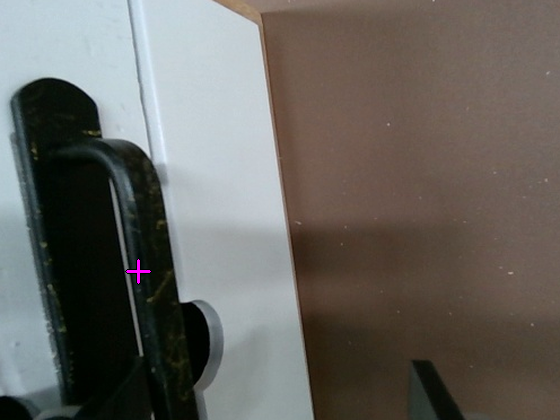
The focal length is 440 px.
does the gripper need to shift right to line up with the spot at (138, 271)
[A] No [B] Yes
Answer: [A] No
